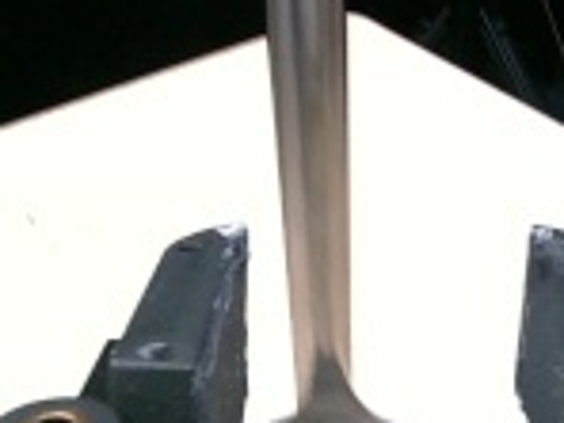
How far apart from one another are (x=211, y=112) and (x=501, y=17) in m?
1.021

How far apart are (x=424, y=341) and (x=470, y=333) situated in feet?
0.079

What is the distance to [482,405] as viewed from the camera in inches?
15.24

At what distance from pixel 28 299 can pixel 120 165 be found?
0.429 ft

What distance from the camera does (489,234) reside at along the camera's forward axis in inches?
19.00

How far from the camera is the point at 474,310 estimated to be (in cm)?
43.6

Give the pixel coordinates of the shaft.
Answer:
(306, 188)

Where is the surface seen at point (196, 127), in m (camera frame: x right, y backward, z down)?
(-0.061, -0.596, -0.060)

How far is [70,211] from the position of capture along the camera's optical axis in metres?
0.527

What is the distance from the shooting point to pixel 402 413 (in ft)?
1.271

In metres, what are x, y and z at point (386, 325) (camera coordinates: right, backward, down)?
(0.055, -0.431, 0.060)

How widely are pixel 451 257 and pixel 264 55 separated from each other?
281mm

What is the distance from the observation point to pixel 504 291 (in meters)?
0.446

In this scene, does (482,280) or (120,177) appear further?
(120,177)

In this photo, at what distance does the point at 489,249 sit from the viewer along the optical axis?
1.551ft

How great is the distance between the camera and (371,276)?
46.2 cm
